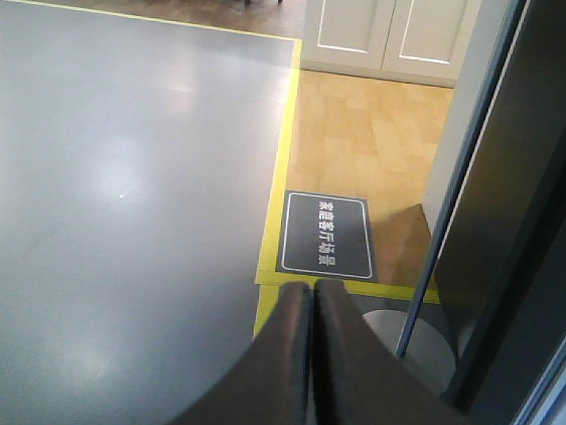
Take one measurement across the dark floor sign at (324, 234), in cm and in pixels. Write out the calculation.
Actual size ≈ 29.3 cm
Edge pixels: (282, 230), (371, 240)
Size in pixels = √((371 − 282)² + (240 − 230)²) = 90 px
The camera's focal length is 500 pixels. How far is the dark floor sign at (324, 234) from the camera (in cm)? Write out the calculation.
Distance from the camera = focal length × actual size ÷ size in pixels = 500 × 29.3 ÷ 90 = 162.8 cm
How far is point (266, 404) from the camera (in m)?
0.069
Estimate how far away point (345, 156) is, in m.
2.096
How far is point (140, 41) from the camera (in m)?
2.983
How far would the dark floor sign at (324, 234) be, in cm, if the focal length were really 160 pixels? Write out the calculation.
Distance from the camera = focal length × actual size ÷ size in pixels = 160 × 29.3 ÷ 90 = 52.1 cm
